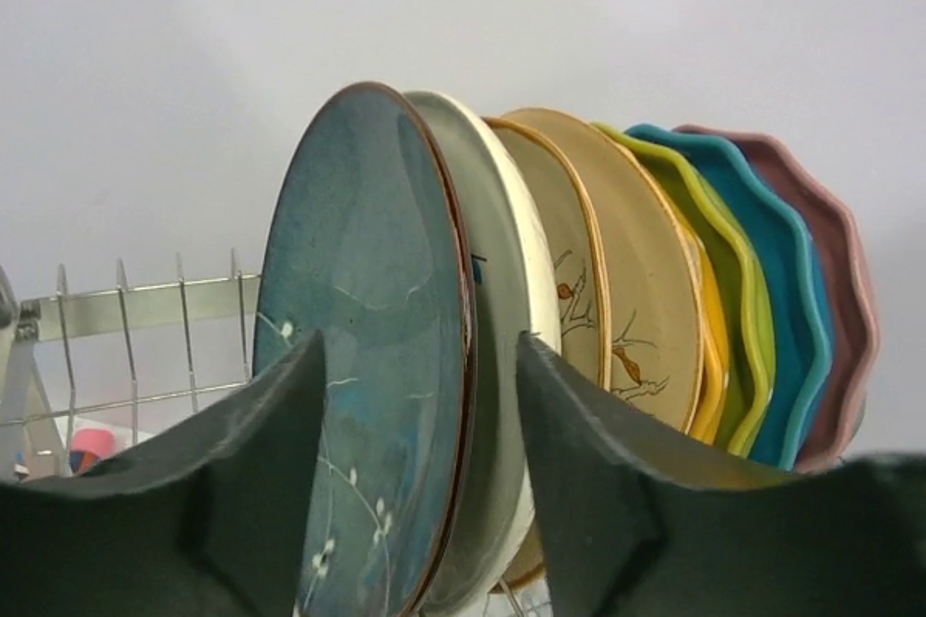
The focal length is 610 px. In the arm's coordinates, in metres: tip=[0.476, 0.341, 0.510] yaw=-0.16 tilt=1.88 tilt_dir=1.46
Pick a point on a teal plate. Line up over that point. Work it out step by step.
Teal plate: pixel (371, 282)
Going straight down, the gripper lands at: (384, 582)
Error right in the image ≈ -0.016 m
Error up in the image ≈ 0.086 m
Image right, in the arm's axes = (cos(yaw), sin(yaw)) = (cos(-0.16), sin(-0.16)) = (0.987, -0.159)
Image up, in the arm's axes = (-sin(yaw), cos(yaw)) = (0.159, 0.987)
Move = error right × image right + error up × image up = -0.016 × (0.987, -0.159) + 0.086 × (0.159, 0.987) = (-0.002, 0.087) m
Target = tip + move = (0.476, 0.341) + (-0.002, 0.087) = (0.474, 0.428) m
Distance to move = √((-0.002)² + 0.087²) = 0.087 m
Already lined up (within 0.02 m)? 0.087 ≥ 0.02, so no
